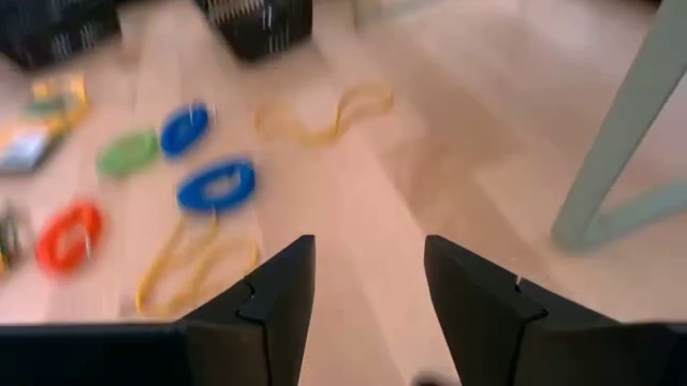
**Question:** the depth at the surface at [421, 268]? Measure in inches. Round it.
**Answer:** About 8 inches from the camera.

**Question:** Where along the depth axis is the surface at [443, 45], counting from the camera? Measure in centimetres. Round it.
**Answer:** Approximately 33 centimetres.

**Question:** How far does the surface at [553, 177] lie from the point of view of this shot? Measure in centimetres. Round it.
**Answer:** I'd say 22 centimetres.

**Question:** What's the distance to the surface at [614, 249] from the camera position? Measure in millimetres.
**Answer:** About 181 millimetres.

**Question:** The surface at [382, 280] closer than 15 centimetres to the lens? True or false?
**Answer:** false

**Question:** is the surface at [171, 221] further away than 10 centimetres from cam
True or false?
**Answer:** true

